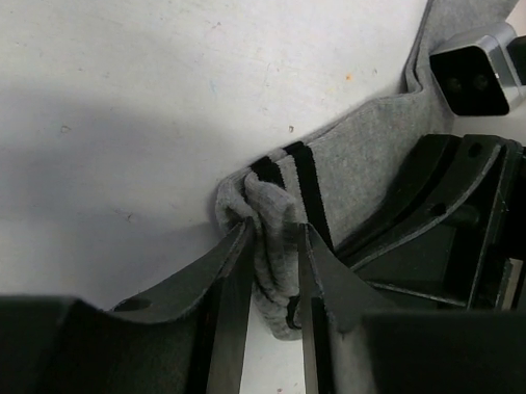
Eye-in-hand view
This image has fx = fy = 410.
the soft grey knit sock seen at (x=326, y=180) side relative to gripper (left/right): right
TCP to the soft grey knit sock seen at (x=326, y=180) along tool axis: 3.9 cm
